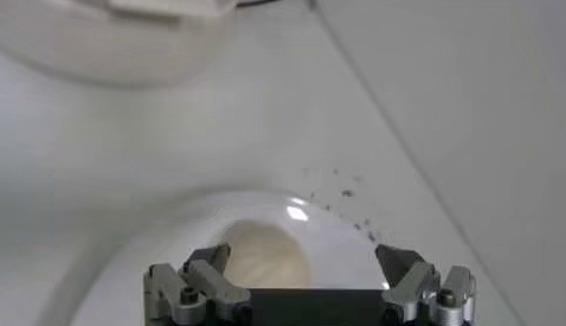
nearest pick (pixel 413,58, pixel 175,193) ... pixel 175,193
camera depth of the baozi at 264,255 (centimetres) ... 34
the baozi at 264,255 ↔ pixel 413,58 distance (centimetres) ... 35
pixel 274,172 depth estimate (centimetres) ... 38
